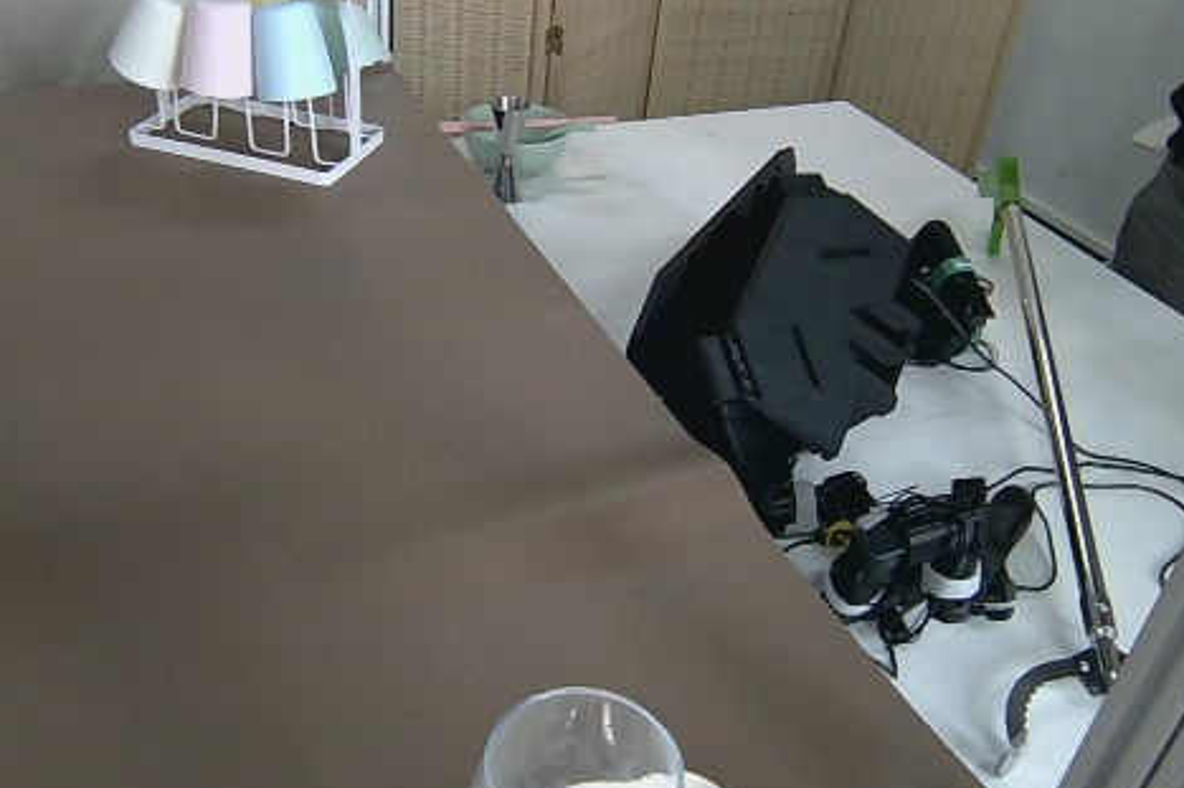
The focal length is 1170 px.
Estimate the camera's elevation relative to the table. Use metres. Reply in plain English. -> It's 0.501 metres up.
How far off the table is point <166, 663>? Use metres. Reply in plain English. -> It's 0.000 metres up.
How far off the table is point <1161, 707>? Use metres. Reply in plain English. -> It's 0.153 metres up.
